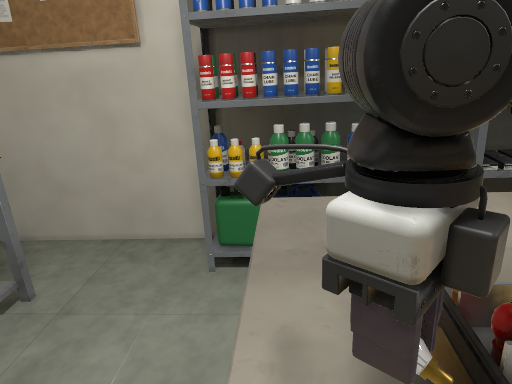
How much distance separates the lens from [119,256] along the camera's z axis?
2.253m

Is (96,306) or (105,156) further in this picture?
(105,156)

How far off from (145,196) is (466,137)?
2.339 m

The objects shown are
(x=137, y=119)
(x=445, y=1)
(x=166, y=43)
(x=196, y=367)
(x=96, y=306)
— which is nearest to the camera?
(x=445, y=1)

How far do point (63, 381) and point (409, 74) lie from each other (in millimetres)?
1606

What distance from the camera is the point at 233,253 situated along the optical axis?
1976mm

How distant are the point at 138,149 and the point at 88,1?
0.830 m

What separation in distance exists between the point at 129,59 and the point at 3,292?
53.05 inches

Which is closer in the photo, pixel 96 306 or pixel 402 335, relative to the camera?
pixel 402 335

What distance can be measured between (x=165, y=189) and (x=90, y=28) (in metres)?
0.990

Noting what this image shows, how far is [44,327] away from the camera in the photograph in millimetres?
1655

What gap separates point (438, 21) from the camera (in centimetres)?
14.7

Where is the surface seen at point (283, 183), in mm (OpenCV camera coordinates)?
(18, -6, 246)

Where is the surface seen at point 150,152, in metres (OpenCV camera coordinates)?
(-0.642, -0.240, 2.267)

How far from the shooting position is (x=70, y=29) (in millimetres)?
2055

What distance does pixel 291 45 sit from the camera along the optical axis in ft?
6.572

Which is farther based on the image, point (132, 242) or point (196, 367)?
point (132, 242)

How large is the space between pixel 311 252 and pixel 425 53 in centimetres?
39.6

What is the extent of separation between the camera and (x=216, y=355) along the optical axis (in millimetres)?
1436

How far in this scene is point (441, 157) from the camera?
6.72 inches

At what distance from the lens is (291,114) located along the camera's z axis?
212.3 cm

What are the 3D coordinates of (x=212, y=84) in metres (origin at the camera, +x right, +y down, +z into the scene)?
(-0.202, -0.500, 1.733)

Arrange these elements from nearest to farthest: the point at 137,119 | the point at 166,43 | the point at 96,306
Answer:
the point at 96,306
the point at 166,43
the point at 137,119
